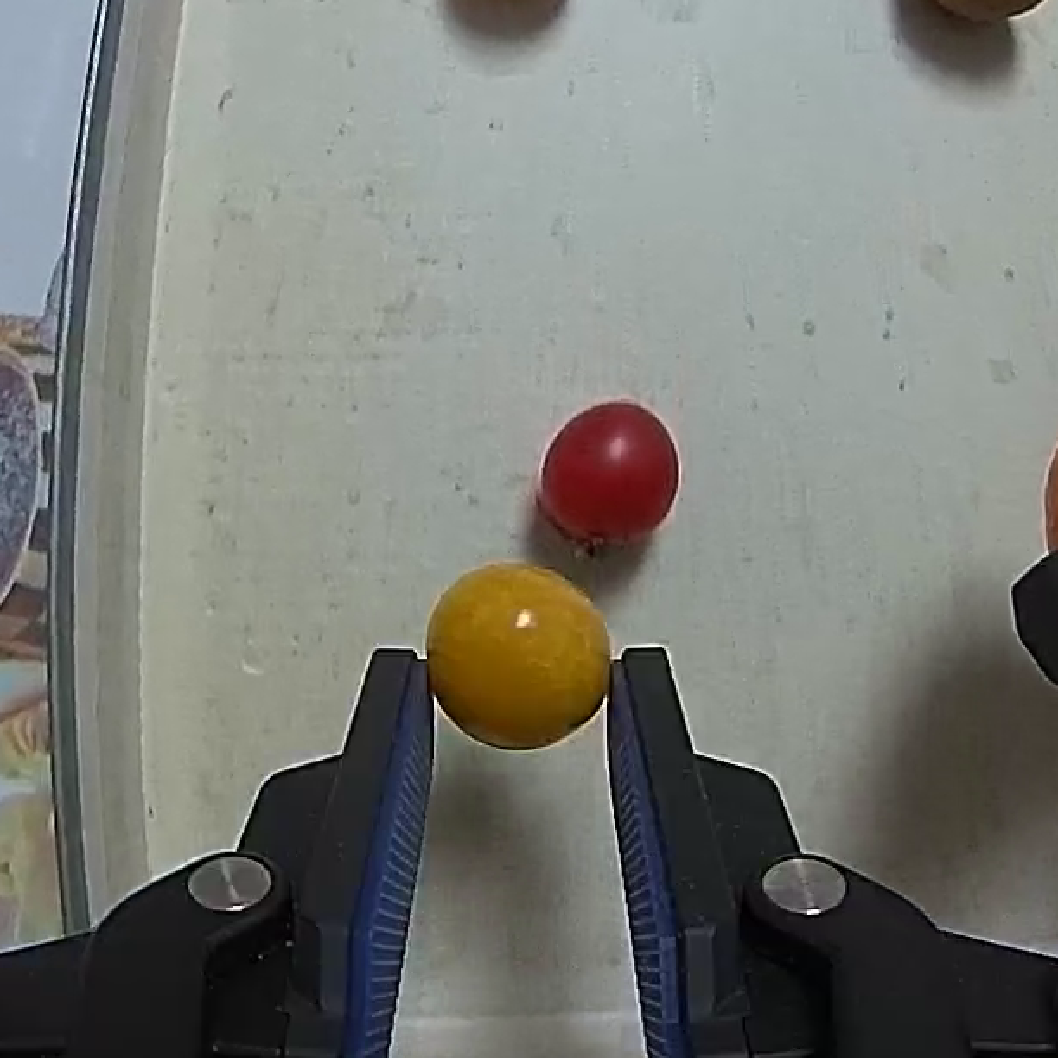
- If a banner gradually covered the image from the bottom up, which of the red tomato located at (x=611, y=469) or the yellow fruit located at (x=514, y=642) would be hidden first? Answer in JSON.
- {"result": "the yellow fruit"}
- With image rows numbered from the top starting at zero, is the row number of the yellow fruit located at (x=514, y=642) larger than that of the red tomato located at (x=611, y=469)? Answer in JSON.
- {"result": "yes"}
